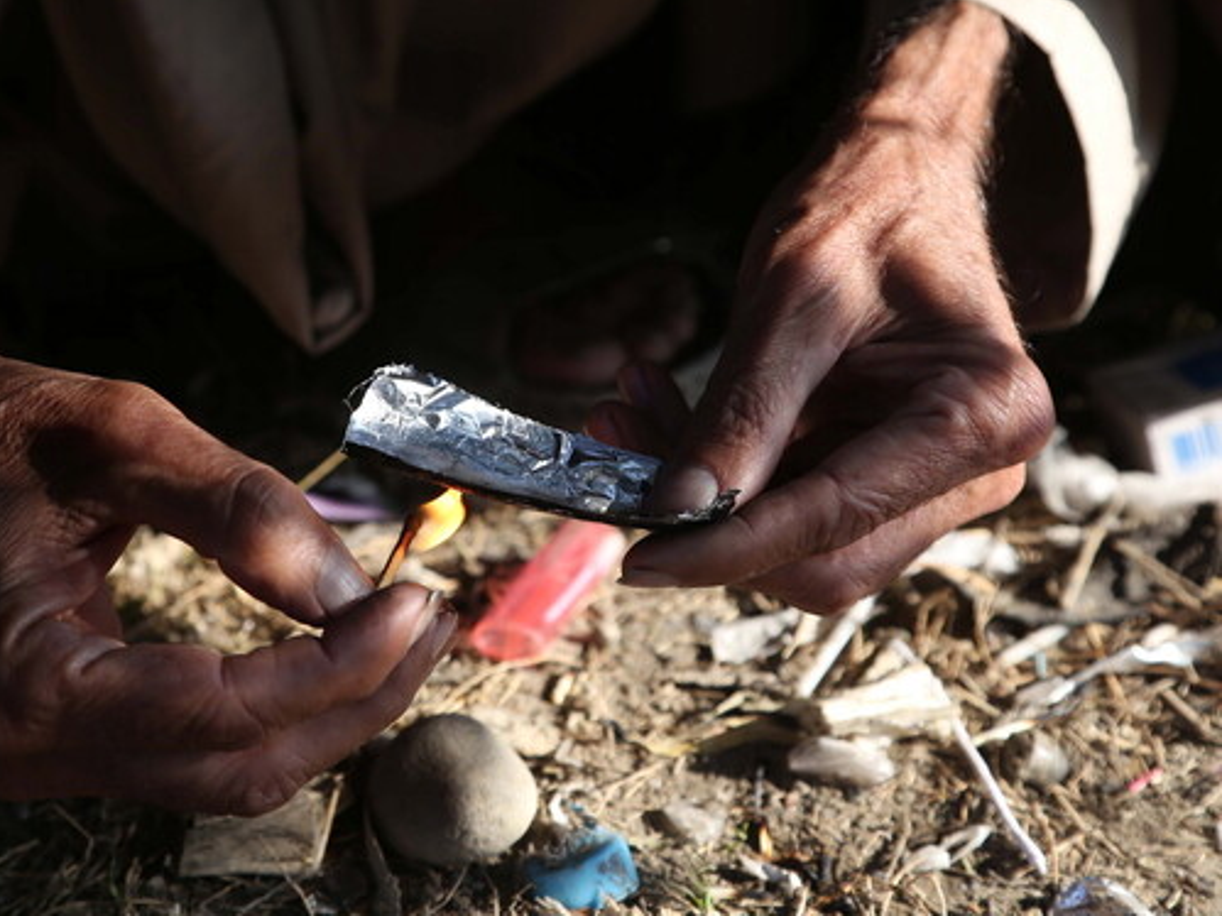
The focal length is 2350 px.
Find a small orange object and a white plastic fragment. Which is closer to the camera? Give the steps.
Small orange object: pixel (547, 591), depth ≈ 70.6 cm
White plastic fragment: pixel (997, 797), depth ≈ 63.0 cm
Depths: 63.0 < 70.6
Closer: white plastic fragment
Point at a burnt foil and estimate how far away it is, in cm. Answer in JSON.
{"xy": [505, 454], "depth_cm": 55.5}
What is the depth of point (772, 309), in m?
0.58
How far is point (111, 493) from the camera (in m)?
0.54
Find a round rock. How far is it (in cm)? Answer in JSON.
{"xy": [451, 792], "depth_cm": 60.7}
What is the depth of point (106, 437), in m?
0.55
